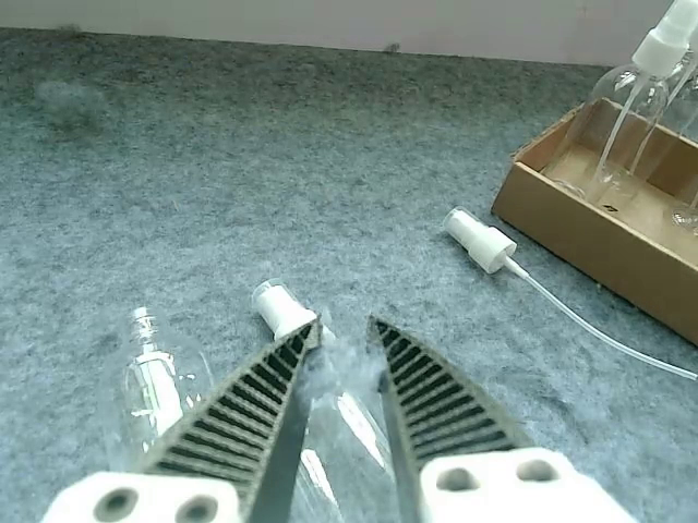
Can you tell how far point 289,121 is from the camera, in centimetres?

35.4 cm

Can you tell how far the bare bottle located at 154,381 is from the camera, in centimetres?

20.0 cm

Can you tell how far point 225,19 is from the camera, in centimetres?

40.4 cm

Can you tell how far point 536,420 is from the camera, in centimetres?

22.7 cm

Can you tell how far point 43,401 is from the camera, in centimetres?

18.9 cm

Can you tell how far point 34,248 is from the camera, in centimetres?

23.6 cm

